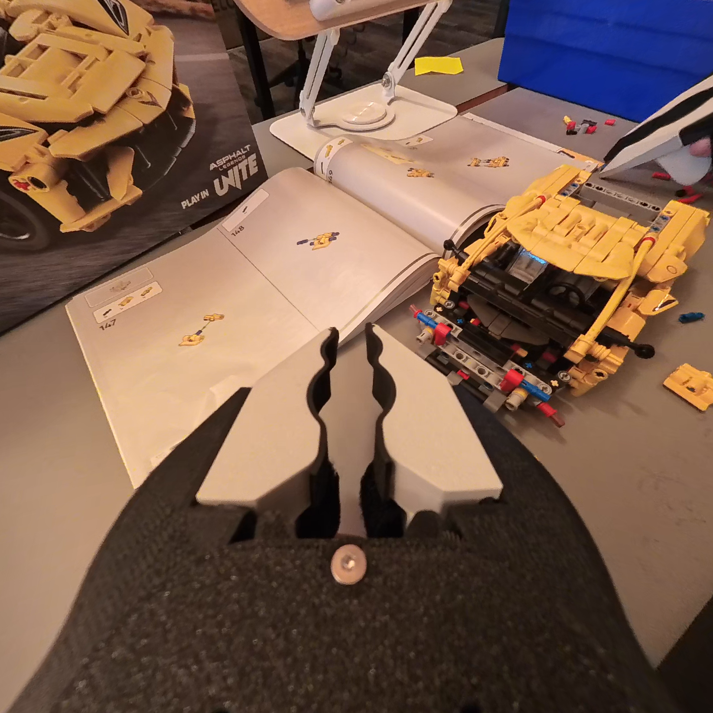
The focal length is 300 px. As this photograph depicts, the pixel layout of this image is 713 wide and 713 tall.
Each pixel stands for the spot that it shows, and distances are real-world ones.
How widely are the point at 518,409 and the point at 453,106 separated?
45.8 cm

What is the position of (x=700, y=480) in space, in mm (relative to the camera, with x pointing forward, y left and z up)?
(163, -188, -68)

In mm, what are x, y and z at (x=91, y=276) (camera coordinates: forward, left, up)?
(265, 234, 71)

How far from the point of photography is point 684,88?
1.072ft

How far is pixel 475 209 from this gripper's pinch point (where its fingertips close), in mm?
163

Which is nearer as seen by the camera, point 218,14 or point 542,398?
point 542,398

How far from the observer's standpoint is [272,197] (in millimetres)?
287

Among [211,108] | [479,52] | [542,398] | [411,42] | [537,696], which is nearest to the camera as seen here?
[537,696]

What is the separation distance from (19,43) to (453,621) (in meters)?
0.34

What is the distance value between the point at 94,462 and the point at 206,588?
0.20m

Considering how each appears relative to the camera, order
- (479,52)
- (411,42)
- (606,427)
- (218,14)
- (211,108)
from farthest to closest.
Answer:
(218,14) → (479,52) → (411,42) → (211,108) → (606,427)

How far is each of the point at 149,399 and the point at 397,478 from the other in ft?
0.66

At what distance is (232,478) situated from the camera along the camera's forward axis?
6.7cm

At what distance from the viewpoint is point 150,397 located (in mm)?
205

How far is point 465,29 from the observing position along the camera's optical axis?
2.51 m

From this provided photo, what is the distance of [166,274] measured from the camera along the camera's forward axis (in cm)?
26.8

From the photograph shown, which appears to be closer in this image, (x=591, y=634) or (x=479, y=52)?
(x=591, y=634)

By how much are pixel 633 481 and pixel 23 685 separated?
1.030ft

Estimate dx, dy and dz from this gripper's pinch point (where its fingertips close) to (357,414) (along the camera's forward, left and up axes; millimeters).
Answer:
(41, -1, -52)

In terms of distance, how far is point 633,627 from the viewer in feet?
0.44

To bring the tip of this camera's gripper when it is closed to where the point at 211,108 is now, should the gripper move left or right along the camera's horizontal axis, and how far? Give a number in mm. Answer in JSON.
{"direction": "left", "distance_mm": 128}

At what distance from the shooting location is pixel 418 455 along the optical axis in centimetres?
7.3

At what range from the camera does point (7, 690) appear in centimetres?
13.4

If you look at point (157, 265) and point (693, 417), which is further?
point (157, 265)

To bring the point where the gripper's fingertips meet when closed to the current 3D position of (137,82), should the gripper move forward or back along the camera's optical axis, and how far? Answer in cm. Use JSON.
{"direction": "forward", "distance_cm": 7.0}

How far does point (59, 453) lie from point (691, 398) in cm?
39.6

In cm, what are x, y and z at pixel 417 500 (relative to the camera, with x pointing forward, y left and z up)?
(6.8, -1.4, -3.3)
